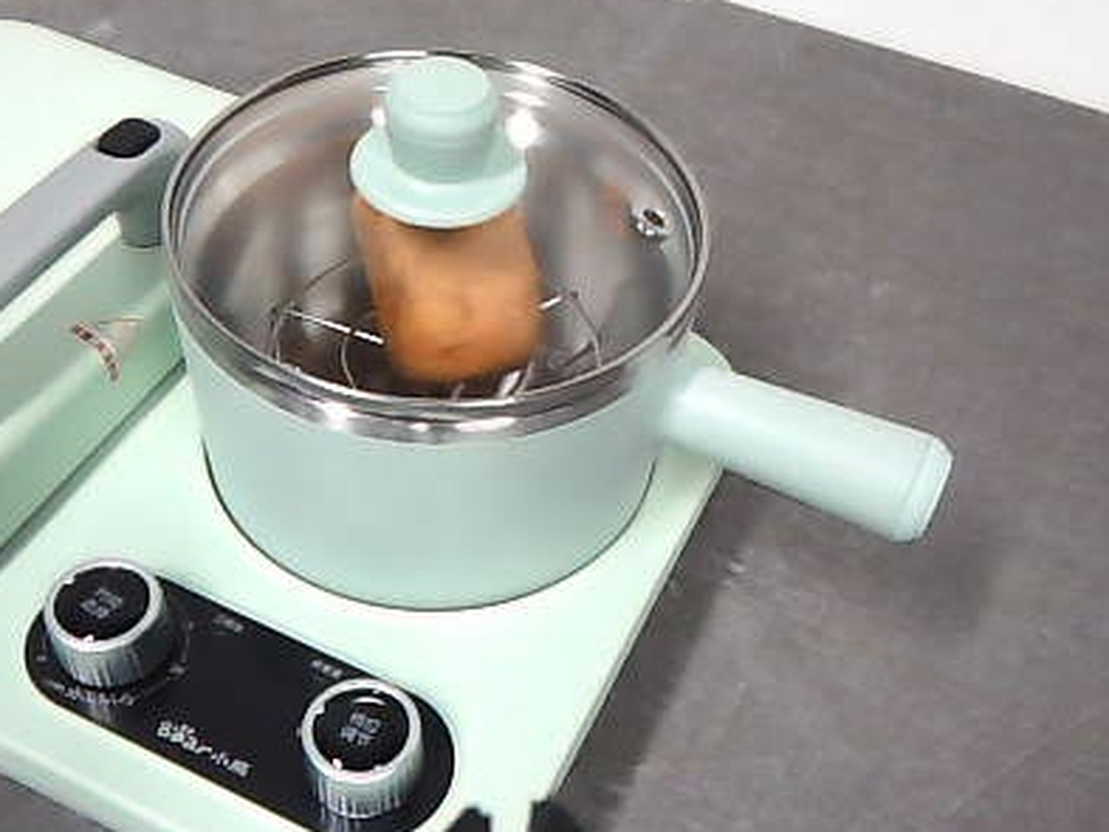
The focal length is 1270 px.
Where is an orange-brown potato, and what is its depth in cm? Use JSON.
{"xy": [455, 291], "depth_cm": 36.8}
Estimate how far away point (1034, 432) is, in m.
0.529
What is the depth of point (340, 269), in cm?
42.7
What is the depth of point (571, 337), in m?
0.408
